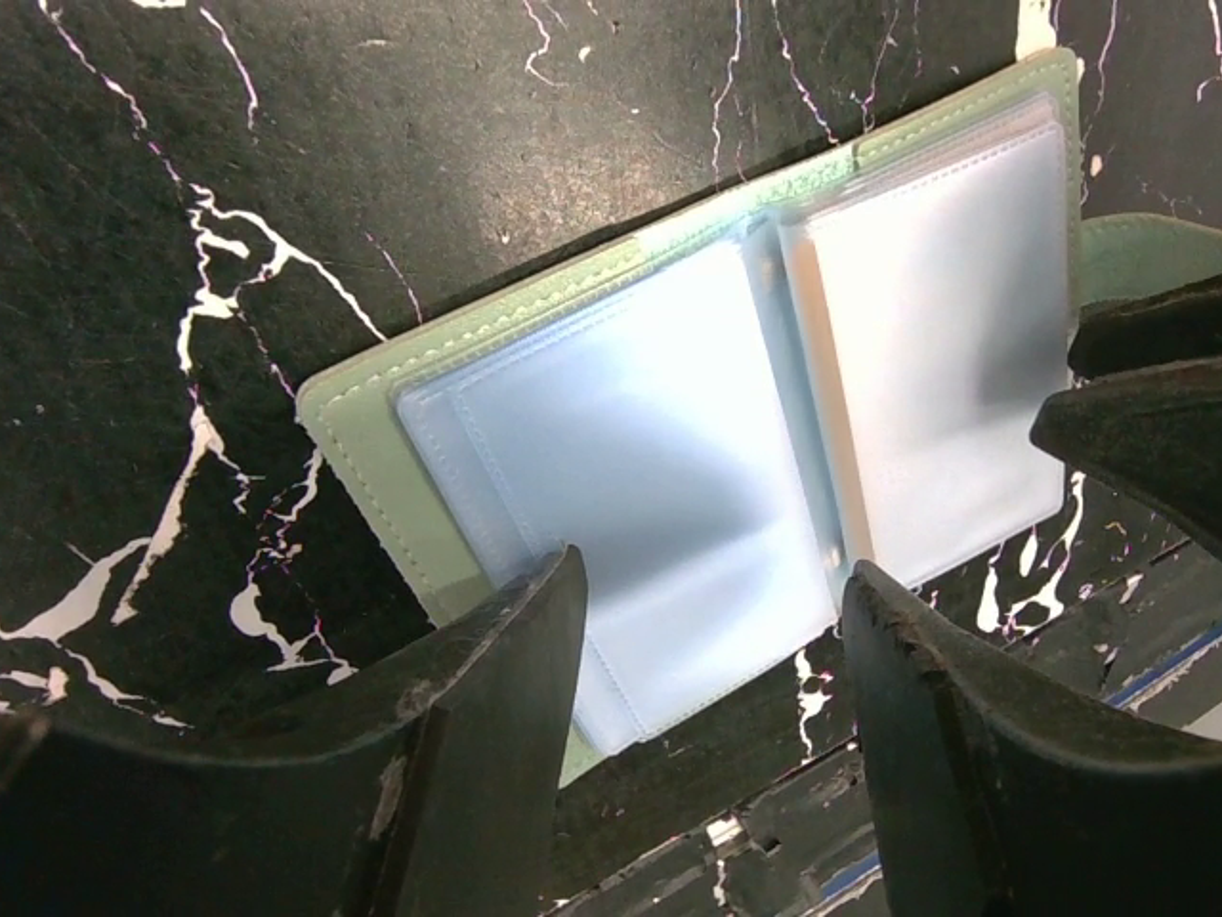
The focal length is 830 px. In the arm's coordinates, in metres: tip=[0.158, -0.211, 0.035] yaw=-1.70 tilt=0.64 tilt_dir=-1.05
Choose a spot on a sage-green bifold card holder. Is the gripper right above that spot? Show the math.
Sage-green bifold card holder: pixel (732, 405)
Spot straight below the gripper: (669, 526)
Gap right in the image ≈ 0.014 m
Gap up in the image ≈ 0.022 m
Image right, in the arm's axes = (cos(yaw), sin(yaw)) = (cos(-1.70), sin(-1.70)) = (-0.129, -0.992)
Image up, in the arm's axes = (-sin(yaw), cos(yaw)) = (0.992, -0.129)
Move = gap right × image right + gap up × image up = 0.014 × (-0.129, -0.992) + 0.022 × (0.992, -0.129) = (0.020, -0.017) m
Goal = tip + move = (0.158, -0.211) + (0.020, -0.017) = (0.178, -0.228) m
Distance to move = √(0.020² + (-0.017)²) = 0.026 m
Lined up (within 0.02 m)? 0.026 ≥ 0.02, so no
